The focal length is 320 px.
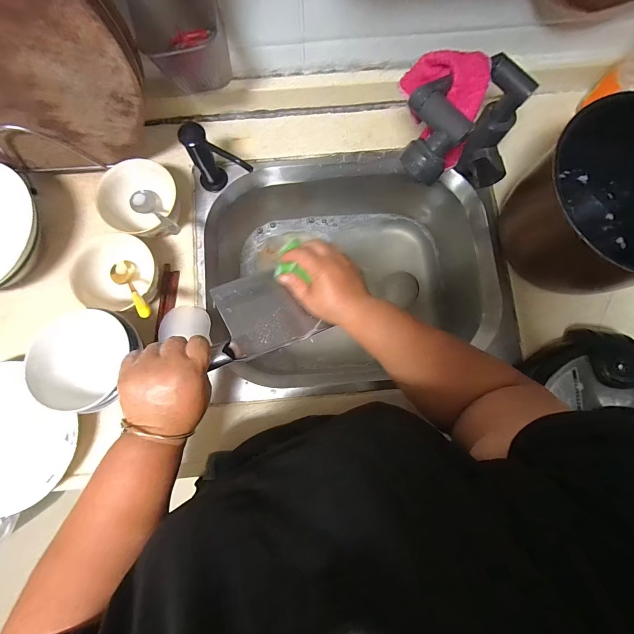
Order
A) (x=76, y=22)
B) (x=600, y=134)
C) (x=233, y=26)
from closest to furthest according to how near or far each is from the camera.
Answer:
1. (x=76, y=22)
2. (x=233, y=26)
3. (x=600, y=134)

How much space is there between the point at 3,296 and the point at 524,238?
842 millimetres

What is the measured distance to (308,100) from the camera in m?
0.563

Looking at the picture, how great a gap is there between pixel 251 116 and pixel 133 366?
1.573 feet

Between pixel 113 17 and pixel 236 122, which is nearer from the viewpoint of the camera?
pixel 113 17

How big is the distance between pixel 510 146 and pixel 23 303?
88.3 centimetres

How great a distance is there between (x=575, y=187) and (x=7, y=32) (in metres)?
0.764

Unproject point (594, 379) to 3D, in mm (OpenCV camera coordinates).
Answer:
(382, 86, 447)

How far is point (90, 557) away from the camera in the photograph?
264 millimetres

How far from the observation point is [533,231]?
51.3 cm

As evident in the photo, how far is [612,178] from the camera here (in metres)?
0.513

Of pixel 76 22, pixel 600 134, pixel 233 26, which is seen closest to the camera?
pixel 76 22

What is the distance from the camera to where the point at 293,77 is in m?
0.531

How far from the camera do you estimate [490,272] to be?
1.767ft

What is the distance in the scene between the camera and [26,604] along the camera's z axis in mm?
247

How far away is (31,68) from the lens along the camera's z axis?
1.139 feet

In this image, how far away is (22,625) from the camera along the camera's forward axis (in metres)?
0.238

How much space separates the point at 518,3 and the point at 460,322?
494 millimetres

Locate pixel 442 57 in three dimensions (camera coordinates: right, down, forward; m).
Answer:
(0.135, -0.278, 0.348)

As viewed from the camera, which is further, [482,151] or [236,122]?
[236,122]

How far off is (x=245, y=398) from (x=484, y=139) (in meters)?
0.586

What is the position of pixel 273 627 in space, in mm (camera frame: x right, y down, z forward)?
(-23, 162, 169)

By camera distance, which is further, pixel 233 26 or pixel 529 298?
pixel 529 298
